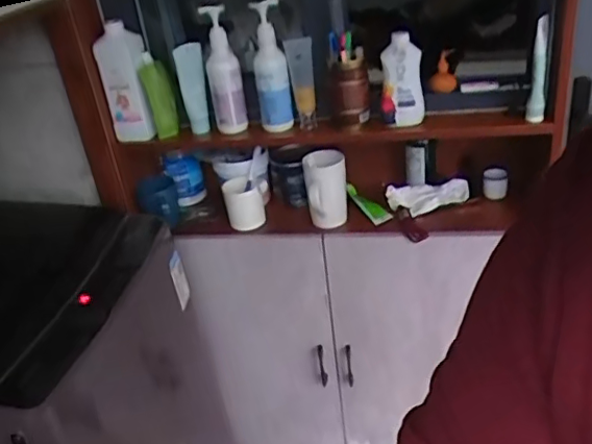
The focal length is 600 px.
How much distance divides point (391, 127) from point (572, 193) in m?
0.952

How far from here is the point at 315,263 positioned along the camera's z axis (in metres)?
1.264

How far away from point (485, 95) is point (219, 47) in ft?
1.751

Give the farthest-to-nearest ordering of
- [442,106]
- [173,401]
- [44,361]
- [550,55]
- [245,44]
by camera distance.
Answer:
[173,401], [245,44], [442,106], [550,55], [44,361]

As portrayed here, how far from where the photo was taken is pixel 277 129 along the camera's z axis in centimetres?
123.1

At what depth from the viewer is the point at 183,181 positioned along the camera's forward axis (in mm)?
1410

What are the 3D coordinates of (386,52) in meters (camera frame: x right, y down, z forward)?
(0.167, -0.314, 1.119)

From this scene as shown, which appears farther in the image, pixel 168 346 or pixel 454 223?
pixel 168 346

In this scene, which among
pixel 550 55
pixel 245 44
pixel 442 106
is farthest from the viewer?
pixel 245 44

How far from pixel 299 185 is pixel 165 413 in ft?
2.185

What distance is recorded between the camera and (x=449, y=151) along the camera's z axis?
133.5 centimetres

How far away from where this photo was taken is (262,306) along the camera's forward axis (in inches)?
50.74

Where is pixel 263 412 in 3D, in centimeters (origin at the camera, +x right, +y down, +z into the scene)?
(-7.7, 44.9, 142.7)

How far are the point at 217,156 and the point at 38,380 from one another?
624 mm

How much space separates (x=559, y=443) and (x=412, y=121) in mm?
966

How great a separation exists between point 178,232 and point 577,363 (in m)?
1.126

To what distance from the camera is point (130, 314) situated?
4.218ft

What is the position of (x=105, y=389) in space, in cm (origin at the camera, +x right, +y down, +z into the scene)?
(-43.6, 38.3, 138.4)

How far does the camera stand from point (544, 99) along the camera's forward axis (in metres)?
1.094

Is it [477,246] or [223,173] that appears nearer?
[477,246]

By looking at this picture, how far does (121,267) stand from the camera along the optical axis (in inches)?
44.68

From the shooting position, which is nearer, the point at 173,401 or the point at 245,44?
the point at 245,44

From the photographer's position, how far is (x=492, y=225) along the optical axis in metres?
1.276
